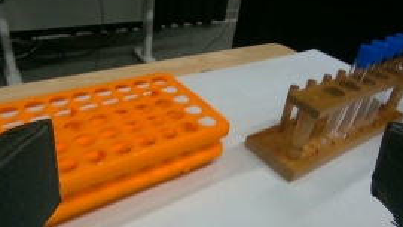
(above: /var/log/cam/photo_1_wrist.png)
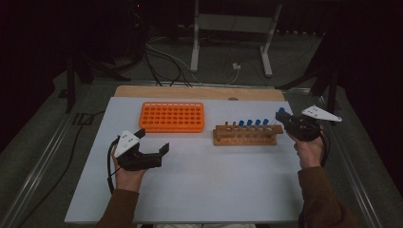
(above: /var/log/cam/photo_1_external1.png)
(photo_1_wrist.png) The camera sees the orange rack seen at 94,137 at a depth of 0.268 m.
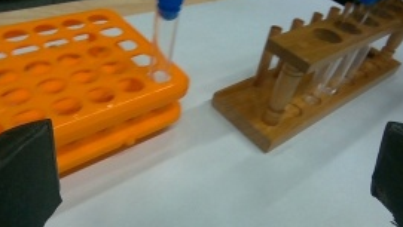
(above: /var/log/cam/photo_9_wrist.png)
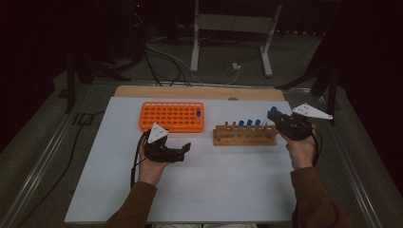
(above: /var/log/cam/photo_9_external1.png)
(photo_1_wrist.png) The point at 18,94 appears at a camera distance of 0.424 m.
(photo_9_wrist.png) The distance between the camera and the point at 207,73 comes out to 0.328 m.
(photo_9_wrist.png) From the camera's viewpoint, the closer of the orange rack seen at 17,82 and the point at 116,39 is the orange rack seen at 17,82.
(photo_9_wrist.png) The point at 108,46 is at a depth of 0.245 m.
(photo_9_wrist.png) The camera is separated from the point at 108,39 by 0.252 m.
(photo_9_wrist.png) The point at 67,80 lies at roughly 0.208 m from the camera.
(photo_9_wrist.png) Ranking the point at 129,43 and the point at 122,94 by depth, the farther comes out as the point at 129,43.
